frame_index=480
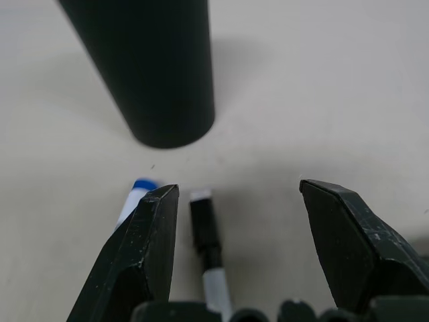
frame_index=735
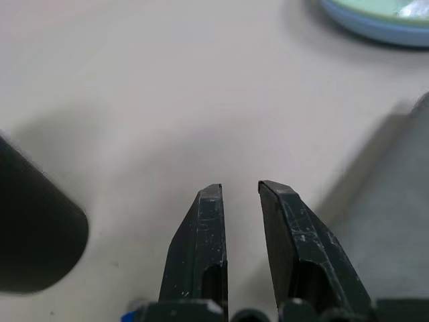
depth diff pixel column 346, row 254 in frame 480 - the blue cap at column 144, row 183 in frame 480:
-8.1 centimetres
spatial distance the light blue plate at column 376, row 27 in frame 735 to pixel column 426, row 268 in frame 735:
20.2 centimetres
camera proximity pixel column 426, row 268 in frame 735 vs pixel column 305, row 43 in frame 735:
pixel column 426, row 268 in frame 735
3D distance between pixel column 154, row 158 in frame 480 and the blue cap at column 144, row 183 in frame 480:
2.6 centimetres
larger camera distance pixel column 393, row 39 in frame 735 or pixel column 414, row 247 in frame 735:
pixel column 393, row 39 in frame 735
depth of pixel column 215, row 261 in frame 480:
12.2 centimetres
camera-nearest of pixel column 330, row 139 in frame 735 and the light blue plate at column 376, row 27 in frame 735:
pixel column 330, row 139 in frame 735
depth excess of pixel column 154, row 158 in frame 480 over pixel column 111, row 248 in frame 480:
10.9 centimetres
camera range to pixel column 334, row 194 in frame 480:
8.0 centimetres
